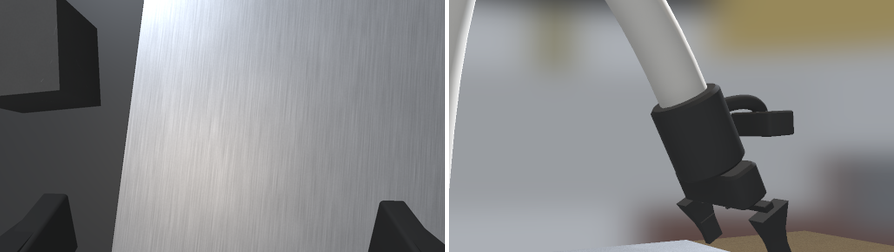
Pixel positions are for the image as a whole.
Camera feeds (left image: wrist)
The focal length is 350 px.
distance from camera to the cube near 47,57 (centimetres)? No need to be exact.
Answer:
I'd say 15 centimetres.
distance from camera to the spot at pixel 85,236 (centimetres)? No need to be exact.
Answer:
I'd say 18 centimetres.
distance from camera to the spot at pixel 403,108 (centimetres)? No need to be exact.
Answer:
I'd say 18 centimetres.
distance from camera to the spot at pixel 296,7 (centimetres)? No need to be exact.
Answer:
I'd say 19 centimetres.
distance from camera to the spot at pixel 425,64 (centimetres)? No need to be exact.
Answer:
I'd say 18 centimetres.
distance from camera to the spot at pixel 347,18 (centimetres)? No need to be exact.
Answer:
I'd say 19 centimetres.
